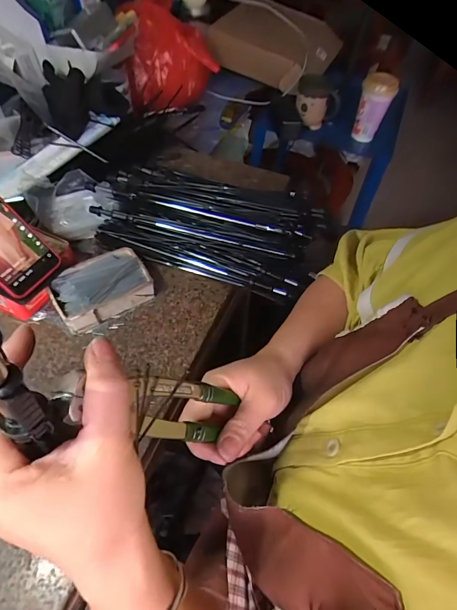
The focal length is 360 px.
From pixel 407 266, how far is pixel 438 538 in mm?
208

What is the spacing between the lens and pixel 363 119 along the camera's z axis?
0.89 metres

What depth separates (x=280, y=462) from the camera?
11.26 inches

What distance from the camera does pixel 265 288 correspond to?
0.54 meters

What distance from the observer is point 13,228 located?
0.45 metres

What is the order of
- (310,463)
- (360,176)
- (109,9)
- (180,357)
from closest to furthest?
(310,463) < (180,357) < (109,9) < (360,176)

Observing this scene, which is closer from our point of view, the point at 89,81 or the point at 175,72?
the point at 89,81

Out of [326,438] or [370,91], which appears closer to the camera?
[326,438]

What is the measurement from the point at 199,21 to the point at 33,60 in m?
0.57

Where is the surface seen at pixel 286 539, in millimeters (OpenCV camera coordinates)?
(36, 144, 222)

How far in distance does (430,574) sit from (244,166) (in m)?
0.71

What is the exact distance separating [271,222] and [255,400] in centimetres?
34.9

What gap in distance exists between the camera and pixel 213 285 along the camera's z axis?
1.801ft

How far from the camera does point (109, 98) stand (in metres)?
0.69

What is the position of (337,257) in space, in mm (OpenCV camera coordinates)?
(123, -54, 410)

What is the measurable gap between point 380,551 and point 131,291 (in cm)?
40.4

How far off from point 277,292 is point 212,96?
77.6 cm

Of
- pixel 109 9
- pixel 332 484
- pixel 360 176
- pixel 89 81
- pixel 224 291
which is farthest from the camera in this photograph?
pixel 360 176

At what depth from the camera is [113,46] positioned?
28.39 inches

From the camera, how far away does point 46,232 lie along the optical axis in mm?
530

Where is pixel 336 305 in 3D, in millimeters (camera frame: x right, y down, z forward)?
(110, 0, 370)

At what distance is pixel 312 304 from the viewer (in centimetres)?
37.6
